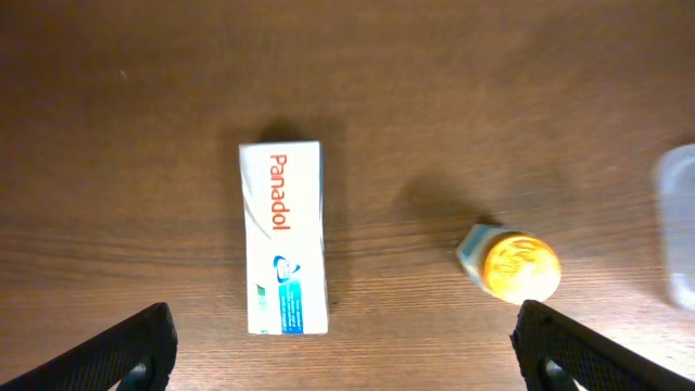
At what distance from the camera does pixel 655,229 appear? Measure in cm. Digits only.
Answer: 24.0
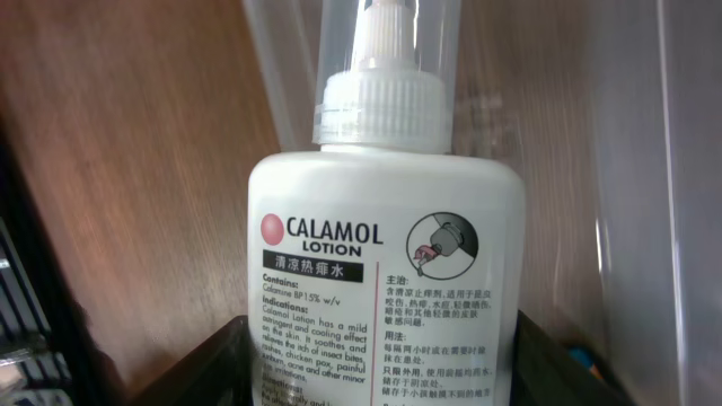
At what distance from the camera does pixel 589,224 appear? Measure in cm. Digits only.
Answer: 19.9
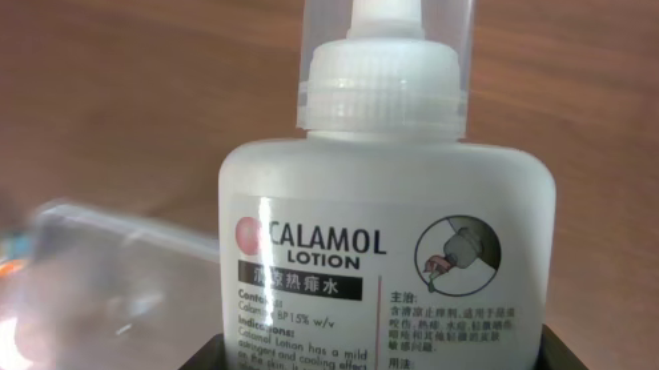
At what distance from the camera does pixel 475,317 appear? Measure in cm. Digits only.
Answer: 6.6
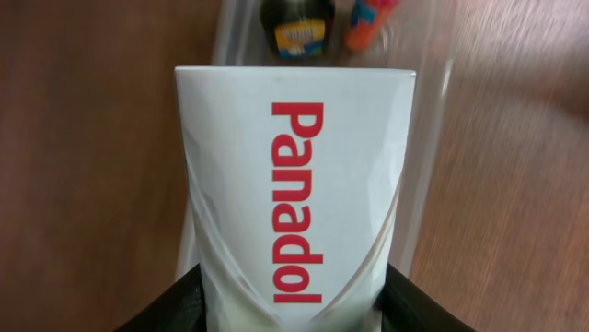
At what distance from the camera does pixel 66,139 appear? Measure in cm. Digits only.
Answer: 27.5
